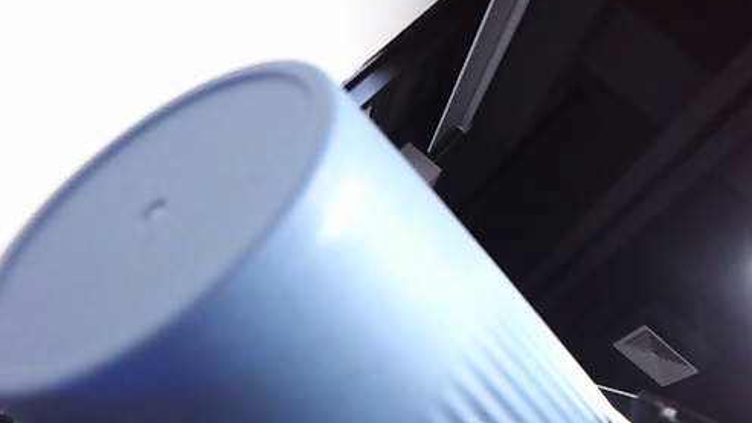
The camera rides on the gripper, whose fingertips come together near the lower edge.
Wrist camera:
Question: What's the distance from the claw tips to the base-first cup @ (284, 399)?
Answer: The distance separating the base-first cup @ (284, 399) from the fingertips is 56 millimetres.

